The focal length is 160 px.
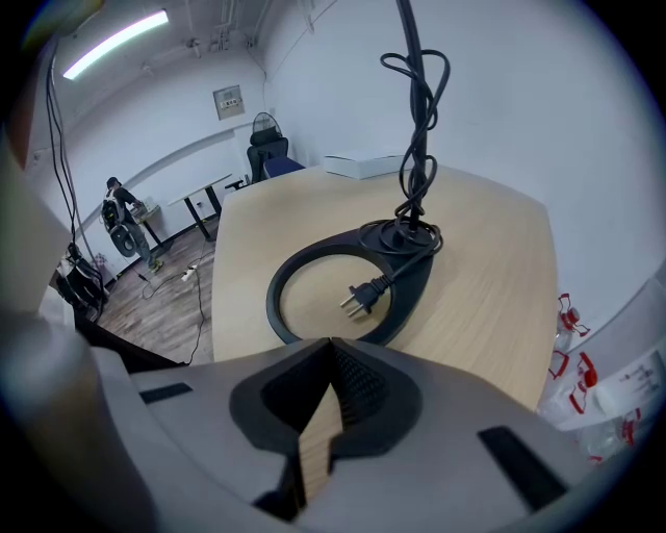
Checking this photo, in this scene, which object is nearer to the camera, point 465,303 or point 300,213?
point 465,303

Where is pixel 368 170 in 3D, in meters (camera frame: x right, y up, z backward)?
(0.119, 0.311, -0.469)

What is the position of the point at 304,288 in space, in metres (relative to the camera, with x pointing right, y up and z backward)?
(-0.033, -0.029, -0.179)

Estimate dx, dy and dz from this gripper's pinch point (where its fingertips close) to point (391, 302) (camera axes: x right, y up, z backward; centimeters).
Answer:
(6.5, 1.5, -4.0)

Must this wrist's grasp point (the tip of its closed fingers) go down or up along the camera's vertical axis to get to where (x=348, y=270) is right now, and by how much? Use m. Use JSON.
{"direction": "up", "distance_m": 0.045}

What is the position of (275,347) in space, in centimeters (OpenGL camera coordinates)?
(-5.4, -7.8, -13.1)

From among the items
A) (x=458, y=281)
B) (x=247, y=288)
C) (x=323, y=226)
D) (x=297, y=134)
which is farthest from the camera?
(x=297, y=134)

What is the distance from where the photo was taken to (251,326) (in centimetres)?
14.9

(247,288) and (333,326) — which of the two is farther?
(247,288)

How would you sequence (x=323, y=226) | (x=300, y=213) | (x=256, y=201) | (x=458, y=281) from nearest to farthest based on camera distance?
(x=458, y=281), (x=323, y=226), (x=300, y=213), (x=256, y=201)

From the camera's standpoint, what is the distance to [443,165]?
64.3 centimetres

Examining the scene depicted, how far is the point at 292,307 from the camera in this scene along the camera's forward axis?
162 mm

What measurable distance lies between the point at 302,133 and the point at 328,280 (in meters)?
2.216

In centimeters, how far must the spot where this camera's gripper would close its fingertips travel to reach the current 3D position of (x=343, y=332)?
3.6

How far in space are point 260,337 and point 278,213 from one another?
11.42 inches

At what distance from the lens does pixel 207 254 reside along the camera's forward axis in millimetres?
1710

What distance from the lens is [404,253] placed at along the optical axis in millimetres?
167

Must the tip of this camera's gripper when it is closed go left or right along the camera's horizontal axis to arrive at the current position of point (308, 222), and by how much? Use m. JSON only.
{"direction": "left", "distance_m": 0.041}

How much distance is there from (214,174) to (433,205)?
3.374 metres

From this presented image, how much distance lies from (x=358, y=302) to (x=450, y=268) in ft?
0.428

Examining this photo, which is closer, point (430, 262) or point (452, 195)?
point (430, 262)

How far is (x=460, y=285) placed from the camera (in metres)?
0.152

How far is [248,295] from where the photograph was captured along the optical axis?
180mm

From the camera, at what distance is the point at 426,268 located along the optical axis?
15.9 centimetres

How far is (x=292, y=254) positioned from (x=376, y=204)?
0.213 meters

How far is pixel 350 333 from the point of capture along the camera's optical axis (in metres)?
0.135

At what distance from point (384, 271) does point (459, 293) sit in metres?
0.090
